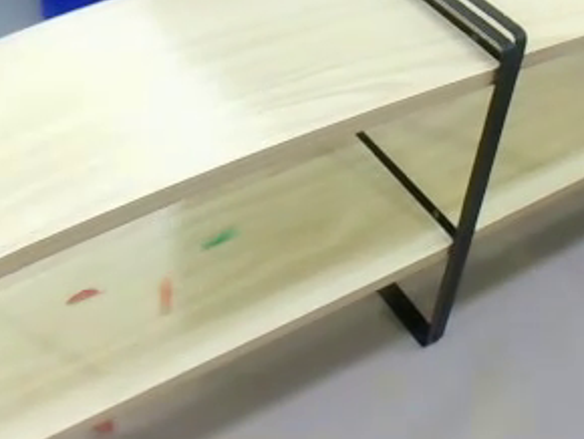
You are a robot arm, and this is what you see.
The spot at pixel (240, 413) lies at roughly 66cm from the camera.
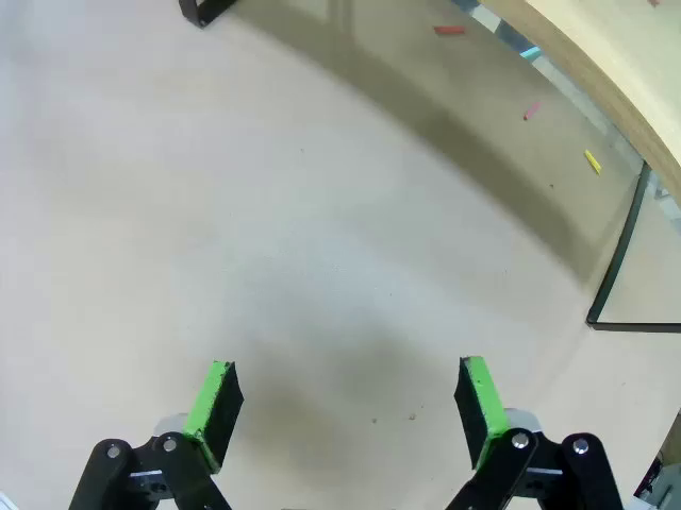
The spot at pixel (649, 261) lies at roughly 28cm from the camera.
